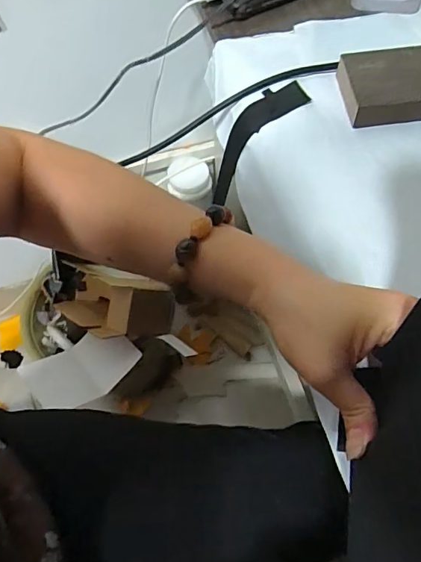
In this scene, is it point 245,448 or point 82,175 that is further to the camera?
point 245,448

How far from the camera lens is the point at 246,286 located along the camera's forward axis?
0.968ft

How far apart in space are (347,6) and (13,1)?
37.5 cm

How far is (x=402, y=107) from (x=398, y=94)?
1.1cm

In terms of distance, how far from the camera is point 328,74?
0.44m

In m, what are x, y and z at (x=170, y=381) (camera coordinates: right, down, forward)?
(-0.087, 0.219, 1.044)

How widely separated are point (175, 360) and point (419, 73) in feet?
2.58

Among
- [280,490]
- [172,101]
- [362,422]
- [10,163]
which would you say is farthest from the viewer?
[172,101]

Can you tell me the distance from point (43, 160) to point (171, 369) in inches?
30.58

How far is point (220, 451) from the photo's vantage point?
1.615 feet

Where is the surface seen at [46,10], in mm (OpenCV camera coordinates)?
(-191, -315, 540)

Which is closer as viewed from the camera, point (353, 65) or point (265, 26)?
point (353, 65)

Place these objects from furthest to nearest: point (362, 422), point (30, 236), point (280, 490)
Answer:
point (280, 490) → point (30, 236) → point (362, 422)

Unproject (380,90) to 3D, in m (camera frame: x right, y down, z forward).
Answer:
(0.147, -0.164, 0.394)

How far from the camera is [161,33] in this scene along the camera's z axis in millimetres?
569

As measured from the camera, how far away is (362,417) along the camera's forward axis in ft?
0.88

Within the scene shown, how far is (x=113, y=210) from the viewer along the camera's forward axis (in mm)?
315

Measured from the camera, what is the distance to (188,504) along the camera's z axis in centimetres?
45.1

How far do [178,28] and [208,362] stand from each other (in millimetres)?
707

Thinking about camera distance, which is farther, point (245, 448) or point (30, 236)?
point (245, 448)

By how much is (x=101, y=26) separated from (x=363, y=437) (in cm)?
54.0

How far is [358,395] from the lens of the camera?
267 millimetres

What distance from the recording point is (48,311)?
2.930 feet
